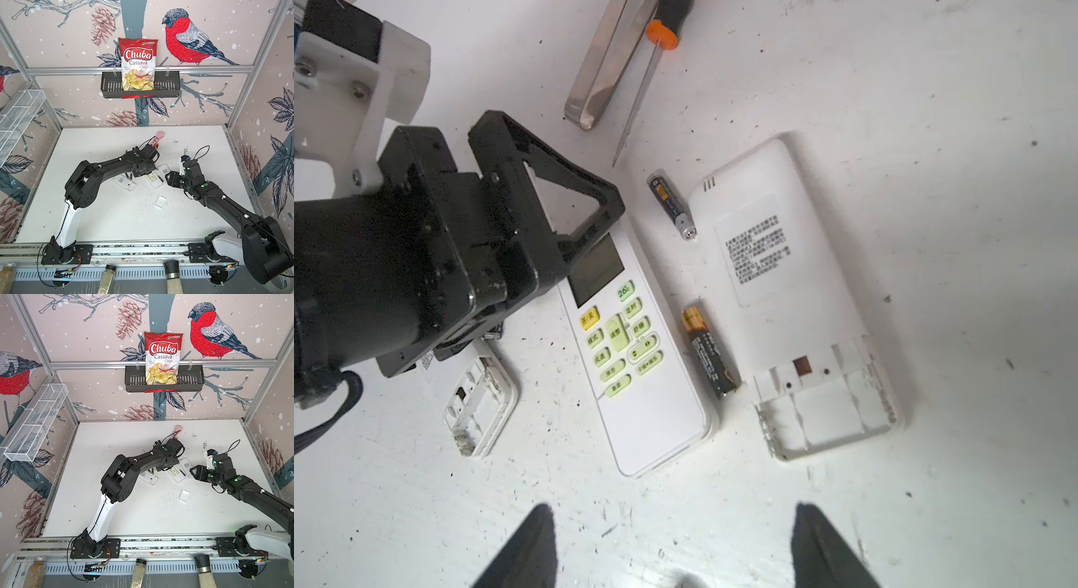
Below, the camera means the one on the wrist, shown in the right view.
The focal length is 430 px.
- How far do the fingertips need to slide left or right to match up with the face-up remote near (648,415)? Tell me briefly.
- About 1.1 centimetres to the left.
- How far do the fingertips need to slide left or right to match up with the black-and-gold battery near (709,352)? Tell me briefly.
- About 1.8 centimetres to the right.
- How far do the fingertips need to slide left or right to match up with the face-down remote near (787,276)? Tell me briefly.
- About 4.8 centimetres to the right.
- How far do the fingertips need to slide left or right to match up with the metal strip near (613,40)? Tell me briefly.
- About 3.7 centimetres to the left.
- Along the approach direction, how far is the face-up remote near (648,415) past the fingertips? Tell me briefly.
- Around 9.1 centimetres to go.
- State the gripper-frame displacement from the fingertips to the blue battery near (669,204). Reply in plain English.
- About 0.0 centimetres to the left, 2.0 centimetres up and 15.7 centimetres forward.
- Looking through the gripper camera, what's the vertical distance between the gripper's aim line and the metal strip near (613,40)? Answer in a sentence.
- I'd say 9.4 centimetres up.
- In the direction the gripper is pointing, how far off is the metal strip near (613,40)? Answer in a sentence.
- The metal strip near (613,40) is 25.2 centimetres ahead.
